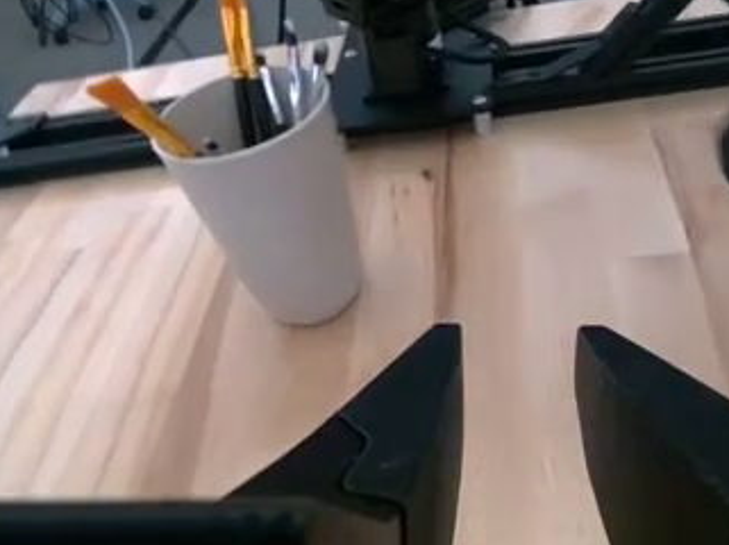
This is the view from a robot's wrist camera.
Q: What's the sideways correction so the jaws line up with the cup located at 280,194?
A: 9.2 centimeters to the left
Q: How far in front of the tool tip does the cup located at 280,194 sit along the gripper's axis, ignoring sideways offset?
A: 22.8 centimeters
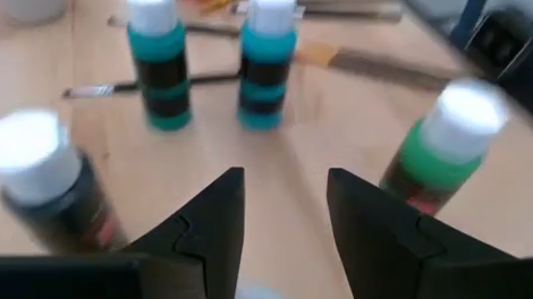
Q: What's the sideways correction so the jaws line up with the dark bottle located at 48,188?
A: 8.2 centimeters to the left
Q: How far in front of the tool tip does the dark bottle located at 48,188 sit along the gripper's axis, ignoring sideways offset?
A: 1.4 centimeters
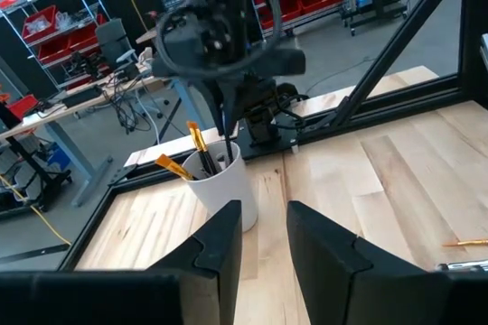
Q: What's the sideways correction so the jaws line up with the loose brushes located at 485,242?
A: 24.7 centimeters to the right
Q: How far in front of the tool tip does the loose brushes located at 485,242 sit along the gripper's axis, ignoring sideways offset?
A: 16.1 centimeters
